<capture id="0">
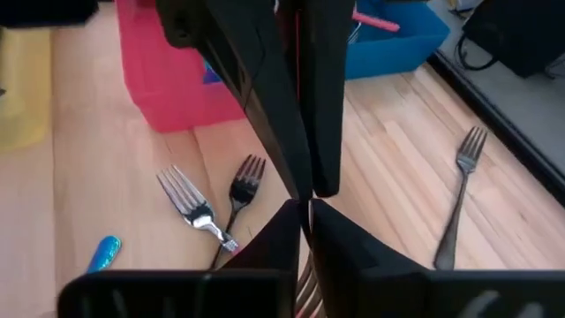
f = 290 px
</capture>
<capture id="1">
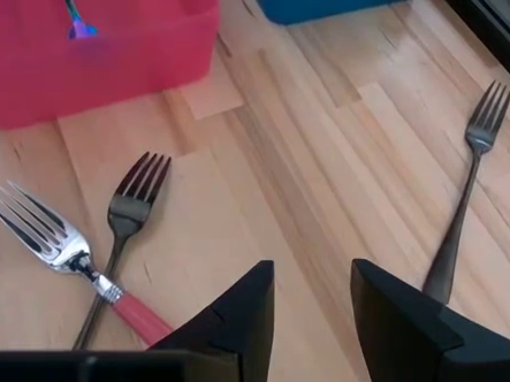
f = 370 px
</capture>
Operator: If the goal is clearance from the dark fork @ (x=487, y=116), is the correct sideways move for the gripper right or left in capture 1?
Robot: left
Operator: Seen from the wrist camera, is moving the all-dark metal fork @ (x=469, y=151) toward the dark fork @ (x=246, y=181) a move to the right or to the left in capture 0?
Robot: left
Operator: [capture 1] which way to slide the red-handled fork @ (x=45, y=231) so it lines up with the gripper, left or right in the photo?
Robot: right
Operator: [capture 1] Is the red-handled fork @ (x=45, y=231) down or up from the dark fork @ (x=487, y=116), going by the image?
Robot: down
